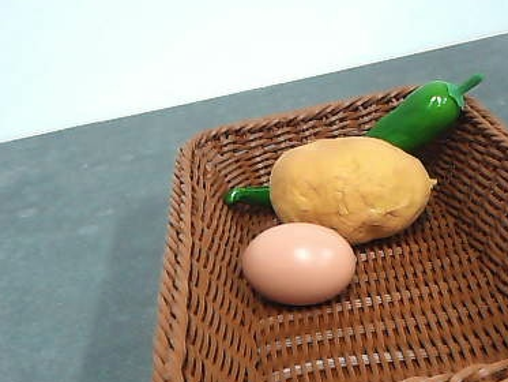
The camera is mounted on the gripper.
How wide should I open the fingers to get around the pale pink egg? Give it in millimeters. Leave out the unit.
58

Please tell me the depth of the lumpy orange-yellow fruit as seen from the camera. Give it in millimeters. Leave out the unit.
339

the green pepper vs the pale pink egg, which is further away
green pepper

